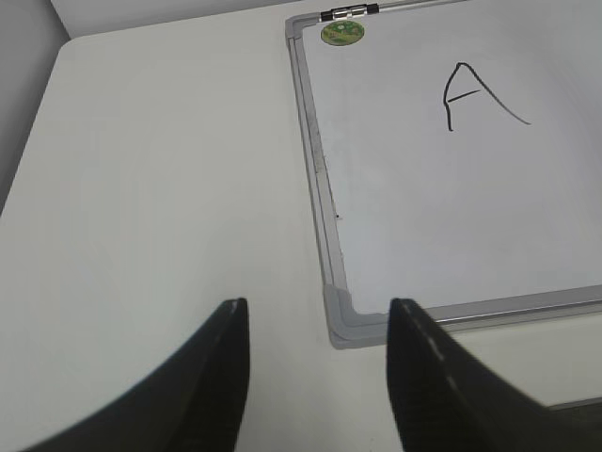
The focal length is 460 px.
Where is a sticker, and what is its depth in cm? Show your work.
Location: (341, 32)
Opposite edges: (321, 33), (363, 33)
Size in pixels = 363 - 321 = 42 px
Actual size ≈ 5.4 cm
Depth = focal length · actual size / size in pixels = 460 · 5.4 / 42 = 59.1 cm
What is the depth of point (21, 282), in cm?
41.3
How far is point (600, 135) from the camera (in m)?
0.440
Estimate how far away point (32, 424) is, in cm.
33.5
